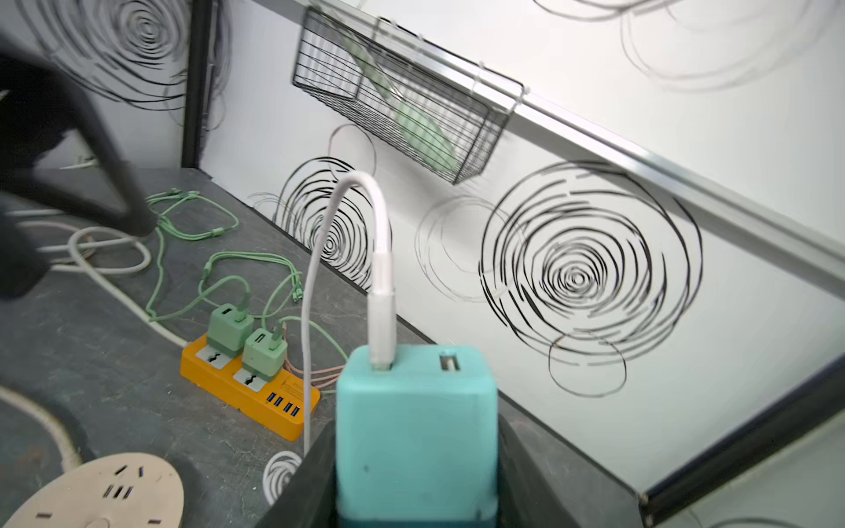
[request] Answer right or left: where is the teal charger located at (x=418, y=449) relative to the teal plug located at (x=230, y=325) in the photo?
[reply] Right
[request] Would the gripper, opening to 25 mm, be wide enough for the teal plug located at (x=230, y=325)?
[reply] No
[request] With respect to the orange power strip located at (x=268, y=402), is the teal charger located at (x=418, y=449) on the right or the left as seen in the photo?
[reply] Right
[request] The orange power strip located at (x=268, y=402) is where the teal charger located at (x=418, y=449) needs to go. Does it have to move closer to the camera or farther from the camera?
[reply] Farther
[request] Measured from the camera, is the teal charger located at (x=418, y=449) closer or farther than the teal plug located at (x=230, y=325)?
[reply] Closer
